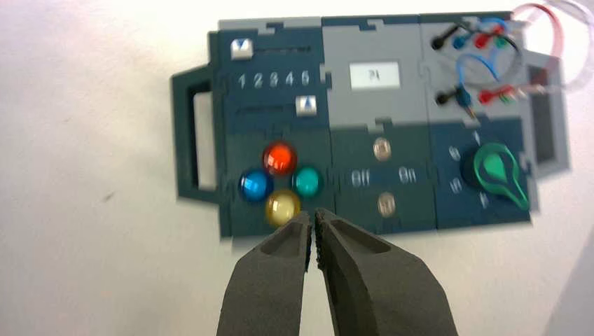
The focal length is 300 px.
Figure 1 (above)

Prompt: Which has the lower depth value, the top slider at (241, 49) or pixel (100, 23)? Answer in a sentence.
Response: Of the two, the top slider at (241, 49) and pixel (100, 23), the one nearest the camera is the top slider at (241, 49).

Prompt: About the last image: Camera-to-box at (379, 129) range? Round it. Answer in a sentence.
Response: The image puts the box at (379, 129) at a depth of 29 centimeters.

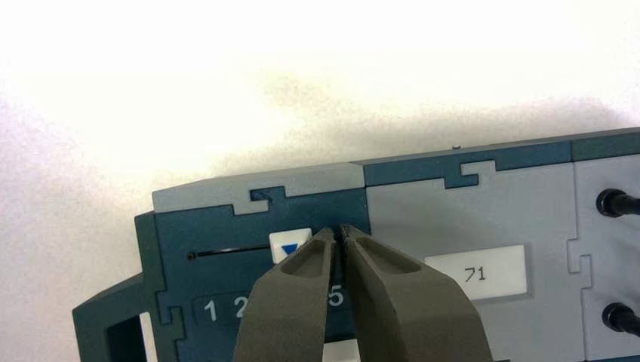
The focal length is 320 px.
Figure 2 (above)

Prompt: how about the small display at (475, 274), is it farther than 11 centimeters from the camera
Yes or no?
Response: Yes

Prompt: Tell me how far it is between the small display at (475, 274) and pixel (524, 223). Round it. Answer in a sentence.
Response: Going straight from the small display at (475, 274) to pixel (524, 223) covers 3 centimeters.

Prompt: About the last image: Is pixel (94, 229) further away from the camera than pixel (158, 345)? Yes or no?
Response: Yes

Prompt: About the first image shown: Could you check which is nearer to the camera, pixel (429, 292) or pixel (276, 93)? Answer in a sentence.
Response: Looking at pixel (429, 292) and pixel (276, 93), what sits nearer the lens is pixel (429, 292).

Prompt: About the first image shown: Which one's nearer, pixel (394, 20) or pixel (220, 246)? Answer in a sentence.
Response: Comparing pixel (394, 20) with pixel (220, 246), the nearer to the camera is pixel (394, 20).

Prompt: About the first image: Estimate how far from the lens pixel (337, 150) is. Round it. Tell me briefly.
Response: The z-distance from the camera to pixel (337, 150) is 28 centimeters.

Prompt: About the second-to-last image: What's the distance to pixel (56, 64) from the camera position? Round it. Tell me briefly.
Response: The depth of pixel (56, 64) is 35 centimeters.

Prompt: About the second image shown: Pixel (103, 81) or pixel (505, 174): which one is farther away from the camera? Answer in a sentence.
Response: Out of pixel (103, 81) and pixel (505, 174), the one further from the camera is pixel (103, 81).

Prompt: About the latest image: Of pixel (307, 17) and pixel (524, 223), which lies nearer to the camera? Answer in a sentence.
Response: Looking at pixel (307, 17) and pixel (524, 223), what sits nearer the lens is pixel (524, 223).

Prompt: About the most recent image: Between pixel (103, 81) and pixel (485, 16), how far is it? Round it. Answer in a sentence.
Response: Measured point to point, pixel (485, 16) and pixel (103, 81) are 27 centimeters apart.

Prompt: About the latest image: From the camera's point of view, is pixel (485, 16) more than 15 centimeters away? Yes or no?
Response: Yes

